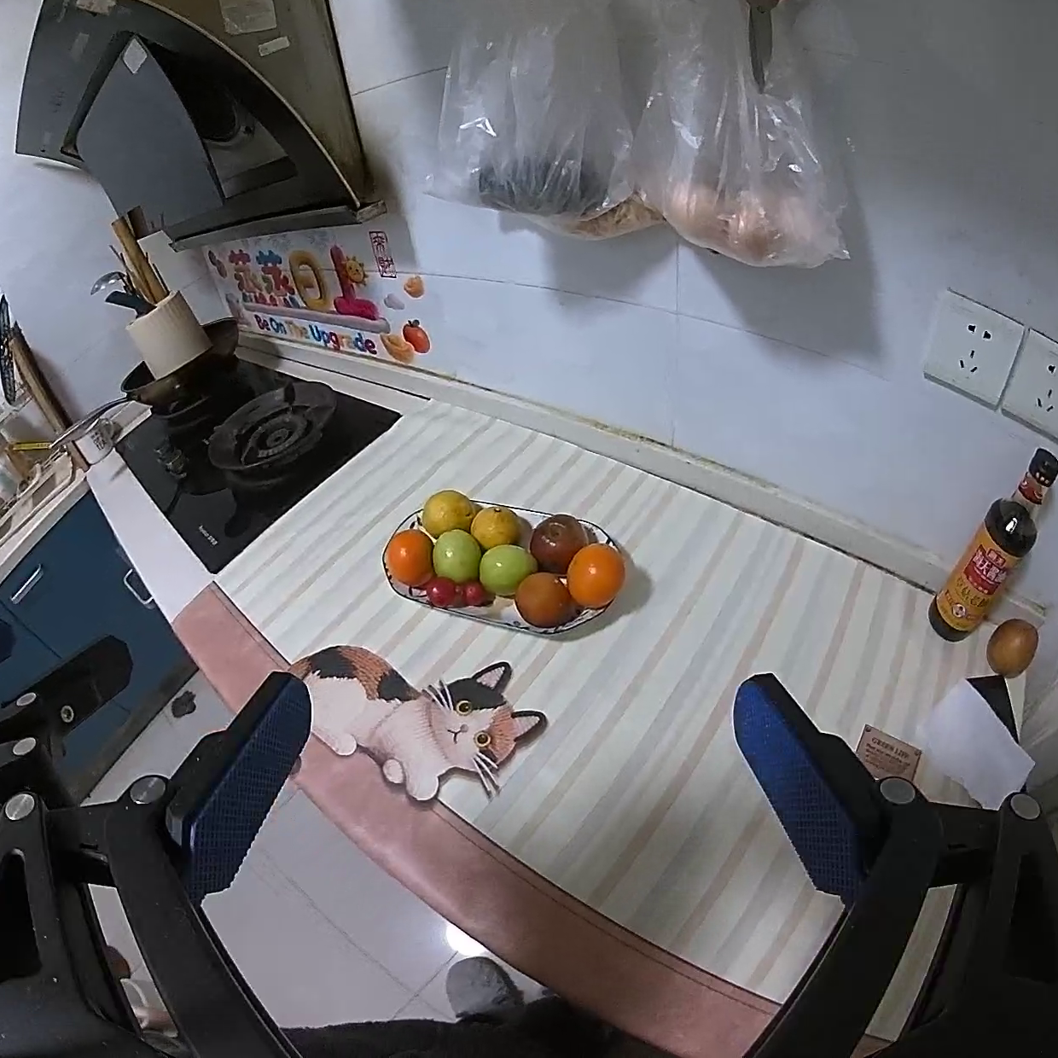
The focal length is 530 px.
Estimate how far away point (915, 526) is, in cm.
48.1
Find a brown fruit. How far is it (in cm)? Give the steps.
Location: (559, 536)
Edges: (539, 565), (575, 518)
Apparent size = √((575 - 539)² + (565 - 518)²) = 59 px
Physical size ≈ 6.3 cm
Depth = focal length × physical size / apparent size = 530 × 6.3 / 59 = 56.6 cm
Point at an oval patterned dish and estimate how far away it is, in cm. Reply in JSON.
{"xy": [497, 613], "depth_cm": 56.1}
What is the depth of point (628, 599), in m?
0.564
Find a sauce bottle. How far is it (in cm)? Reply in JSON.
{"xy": [962, 605], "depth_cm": 41.3}
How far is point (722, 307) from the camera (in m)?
0.480
